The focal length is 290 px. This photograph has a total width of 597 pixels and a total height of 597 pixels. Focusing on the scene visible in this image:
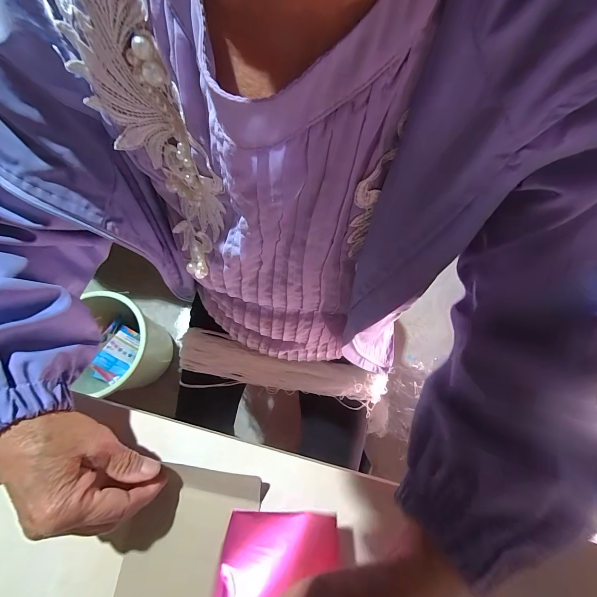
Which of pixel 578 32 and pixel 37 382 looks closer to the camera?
pixel 578 32

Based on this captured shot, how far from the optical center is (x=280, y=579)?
199mm

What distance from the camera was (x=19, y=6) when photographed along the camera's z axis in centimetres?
16.5

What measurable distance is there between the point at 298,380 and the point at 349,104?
459 millimetres

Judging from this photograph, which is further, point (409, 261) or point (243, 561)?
point (243, 561)

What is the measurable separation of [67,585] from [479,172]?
1.487ft

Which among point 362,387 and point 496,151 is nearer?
point 496,151

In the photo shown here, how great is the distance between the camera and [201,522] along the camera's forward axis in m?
0.269

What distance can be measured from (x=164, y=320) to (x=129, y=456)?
986 millimetres

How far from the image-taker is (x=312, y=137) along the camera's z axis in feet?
0.510

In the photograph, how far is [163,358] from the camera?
1.067m

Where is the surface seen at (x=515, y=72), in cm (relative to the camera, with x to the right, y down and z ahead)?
(9.1, -9.4, 12.3)

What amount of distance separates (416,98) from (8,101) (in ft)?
0.853

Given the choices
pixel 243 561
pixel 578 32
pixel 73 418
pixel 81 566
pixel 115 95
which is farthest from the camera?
pixel 81 566

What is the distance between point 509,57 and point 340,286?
0.176 metres

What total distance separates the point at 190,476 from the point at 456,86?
349 millimetres

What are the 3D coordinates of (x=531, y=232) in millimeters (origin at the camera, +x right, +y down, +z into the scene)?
(150, -42, 187)

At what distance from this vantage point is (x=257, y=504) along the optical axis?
0.268m

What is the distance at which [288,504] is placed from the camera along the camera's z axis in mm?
267

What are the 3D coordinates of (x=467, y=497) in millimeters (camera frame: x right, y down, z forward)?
(96, 113, 163)

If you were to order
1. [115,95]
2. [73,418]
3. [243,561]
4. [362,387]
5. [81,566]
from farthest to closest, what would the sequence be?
[362,387] → [81,566] → [73,418] → [243,561] → [115,95]

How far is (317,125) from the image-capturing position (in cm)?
15.1

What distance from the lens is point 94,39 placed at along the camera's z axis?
0.155 meters
